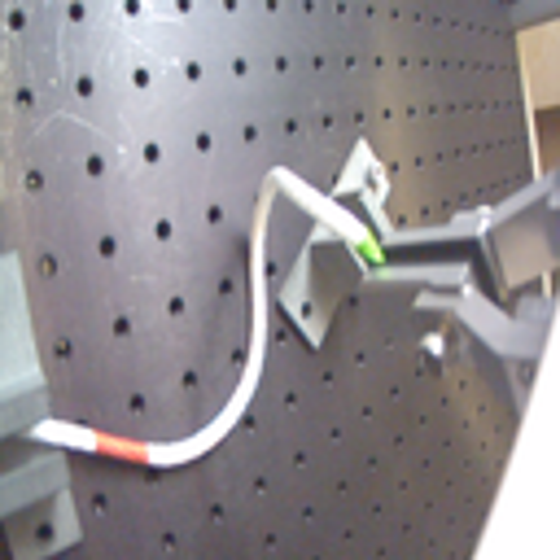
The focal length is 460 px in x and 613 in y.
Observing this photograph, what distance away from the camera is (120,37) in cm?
17.4

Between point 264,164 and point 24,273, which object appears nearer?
point 24,273

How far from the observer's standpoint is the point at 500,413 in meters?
0.357

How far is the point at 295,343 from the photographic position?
0.747 feet

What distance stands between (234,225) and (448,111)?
0.639ft

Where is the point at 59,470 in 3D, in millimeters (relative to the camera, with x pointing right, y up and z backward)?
(-75, -47, -136)

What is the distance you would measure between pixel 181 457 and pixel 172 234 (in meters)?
0.071

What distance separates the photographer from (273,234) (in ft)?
0.720

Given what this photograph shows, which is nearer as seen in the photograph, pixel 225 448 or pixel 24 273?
pixel 24 273

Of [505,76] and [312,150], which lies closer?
[312,150]

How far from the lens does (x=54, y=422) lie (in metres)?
0.159

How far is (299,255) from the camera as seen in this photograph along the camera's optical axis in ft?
0.748

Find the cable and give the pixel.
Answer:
(260, 286)

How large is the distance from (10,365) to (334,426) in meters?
0.164

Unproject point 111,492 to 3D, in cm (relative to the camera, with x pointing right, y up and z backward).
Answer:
(-7.1, -6.4, -17.3)

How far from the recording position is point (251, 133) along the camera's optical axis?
0.742ft

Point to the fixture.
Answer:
(339, 199)

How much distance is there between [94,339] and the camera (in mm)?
170

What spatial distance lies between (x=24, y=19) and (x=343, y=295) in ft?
0.601
